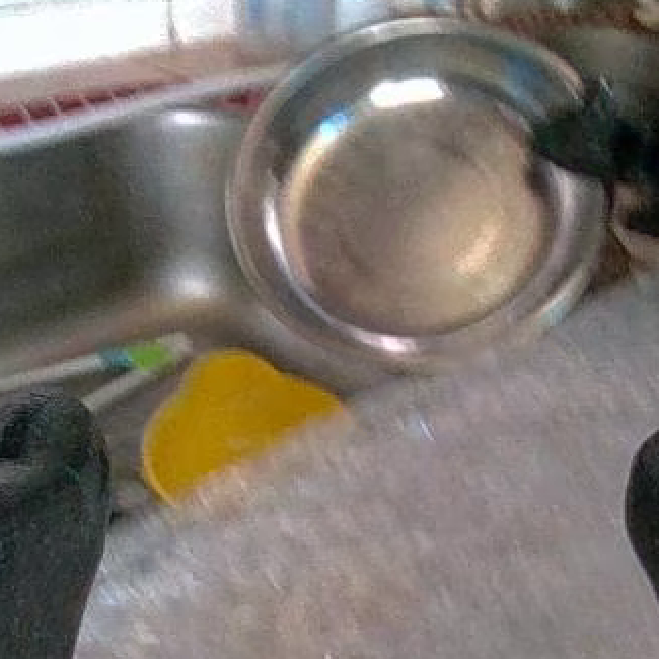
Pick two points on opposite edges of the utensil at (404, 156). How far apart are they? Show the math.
Actual size ≈ 15.1 cm
Edge pixels: (375, 27), (451, 355)
Size in pixels = √((451 - 375)² + (355 - 27)²) = 337 px
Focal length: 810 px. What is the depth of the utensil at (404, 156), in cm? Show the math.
Distance = focal length · actual size / size in pixels = 810 · 15.1 / 337 = 36.3 cm
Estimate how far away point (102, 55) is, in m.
0.549
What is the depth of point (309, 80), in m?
0.365
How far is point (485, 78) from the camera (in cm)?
36.3
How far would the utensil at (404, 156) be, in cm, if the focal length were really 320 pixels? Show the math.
Distance = focal length · actual size / size in pixels = 320 · 15.1 / 337 = 14.3 cm
